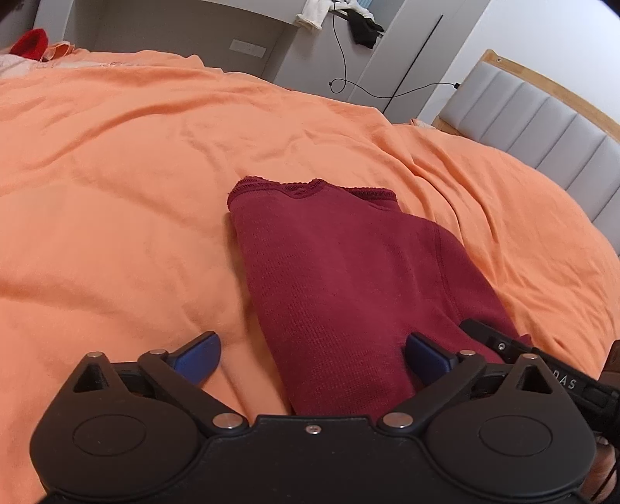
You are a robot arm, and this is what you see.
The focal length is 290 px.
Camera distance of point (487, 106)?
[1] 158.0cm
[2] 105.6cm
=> [2] 105.6cm
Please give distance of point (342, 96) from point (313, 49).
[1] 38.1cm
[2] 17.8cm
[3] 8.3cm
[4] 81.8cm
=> [1] 38.1cm
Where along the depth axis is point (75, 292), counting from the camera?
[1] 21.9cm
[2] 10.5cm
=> [2] 10.5cm
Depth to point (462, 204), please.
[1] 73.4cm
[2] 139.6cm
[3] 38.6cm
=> [3] 38.6cm
